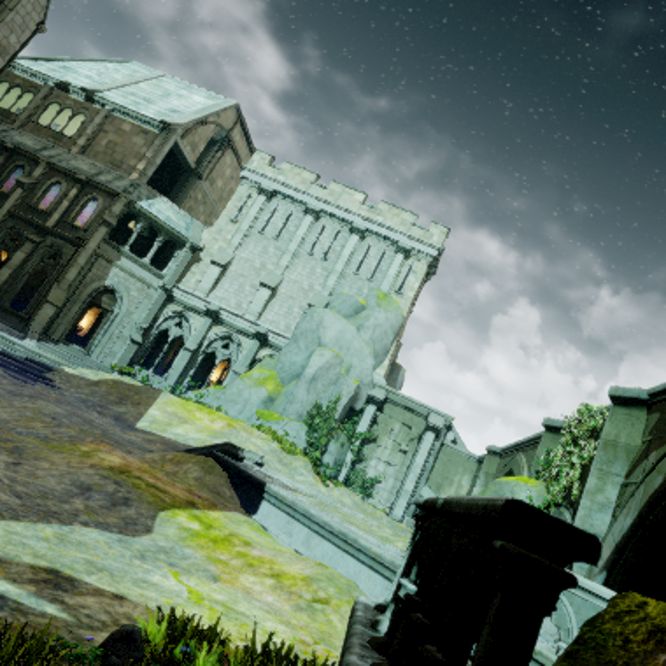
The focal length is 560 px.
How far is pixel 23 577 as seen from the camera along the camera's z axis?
19.1 feet

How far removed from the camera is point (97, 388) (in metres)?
24.2

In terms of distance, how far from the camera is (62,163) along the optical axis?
3336 cm

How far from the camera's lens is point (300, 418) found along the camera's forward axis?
29.1 meters

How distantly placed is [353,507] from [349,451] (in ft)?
21.8

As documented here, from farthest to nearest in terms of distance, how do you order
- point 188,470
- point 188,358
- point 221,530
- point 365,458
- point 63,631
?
point 188,358 > point 365,458 > point 188,470 > point 221,530 > point 63,631

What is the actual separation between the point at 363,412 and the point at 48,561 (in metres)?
25.1

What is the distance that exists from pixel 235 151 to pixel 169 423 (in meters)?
26.4

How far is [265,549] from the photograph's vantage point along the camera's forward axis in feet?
34.9

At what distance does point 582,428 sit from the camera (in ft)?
46.7

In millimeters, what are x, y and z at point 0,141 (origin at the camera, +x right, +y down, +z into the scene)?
(-19340, -11409, 33914)

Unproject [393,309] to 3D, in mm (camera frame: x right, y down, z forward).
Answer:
(3645, -1473, 32543)

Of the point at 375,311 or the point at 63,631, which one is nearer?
the point at 63,631

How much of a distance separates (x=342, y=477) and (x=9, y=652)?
27.2m

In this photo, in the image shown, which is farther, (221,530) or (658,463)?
(221,530)

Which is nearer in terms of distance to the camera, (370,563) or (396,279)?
(370,563)

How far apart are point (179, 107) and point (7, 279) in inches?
600

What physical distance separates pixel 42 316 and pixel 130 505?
22965mm

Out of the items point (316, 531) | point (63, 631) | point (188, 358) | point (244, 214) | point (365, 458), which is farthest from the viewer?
point (244, 214)

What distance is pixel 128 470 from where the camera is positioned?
41.1ft

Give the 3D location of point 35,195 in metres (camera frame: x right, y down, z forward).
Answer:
(-16.74, -7.96, 32.92)

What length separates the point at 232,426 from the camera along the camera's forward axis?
25357 millimetres

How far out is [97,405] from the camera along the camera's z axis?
73.8 feet
